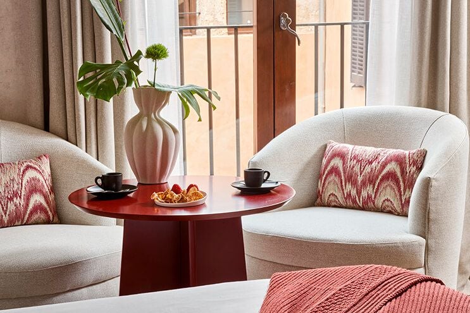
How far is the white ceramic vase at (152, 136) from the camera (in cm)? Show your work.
Edge pixels: (150, 87), (150, 184)
Physical size ≈ 37.8 cm
Size in pixels = 184 - 87 = 97 px
Focal length ≈ 1010 px
Depth = focal length * physical size / size in pixels = 1010 * 37.8 / 97 = 393.6 cm
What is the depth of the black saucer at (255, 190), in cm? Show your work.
Edge pixels: (230, 185), (280, 185)
Physical size ≈ 18.0 cm
Size in pixels = 280 - 230 = 50 px
Depth = focal length * physical size / size in pixels = 1010 * 18.0 / 50 = 363.6 cm
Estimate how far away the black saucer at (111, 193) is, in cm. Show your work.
Edge pixels: (86, 190), (137, 189)
Physical size ≈ 18.2 cm
Size in pixels = sqrt((137 - 86)^2 + (190 - 189)^2) = 51 px
Depth = focal length * physical size / size in pixels = 1010 * 18.2 / 51 = 360.4 cm
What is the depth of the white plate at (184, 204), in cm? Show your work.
Edge pixels: (155, 204), (207, 195)
Physical size ≈ 17.3 cm
Size in pixels = sqrt((207 - 155)^2 + (204 - 195)^2) = 53 px
Depth = focal length * physical size / size in pixels = 1010 * 17.3 / 53 = 329.7 cm
